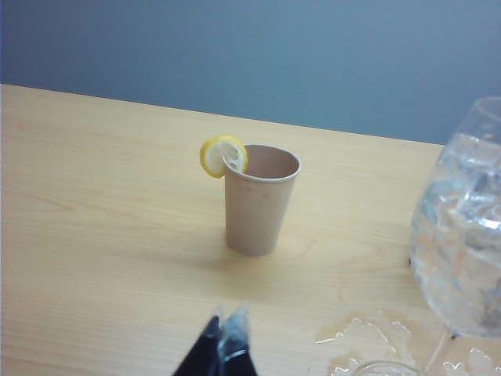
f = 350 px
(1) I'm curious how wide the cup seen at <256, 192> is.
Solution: About 6.0cm across.
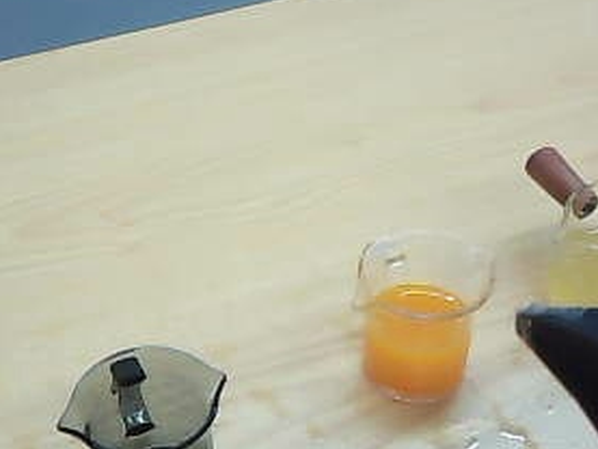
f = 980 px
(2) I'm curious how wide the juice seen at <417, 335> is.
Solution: About 4.8cm across.
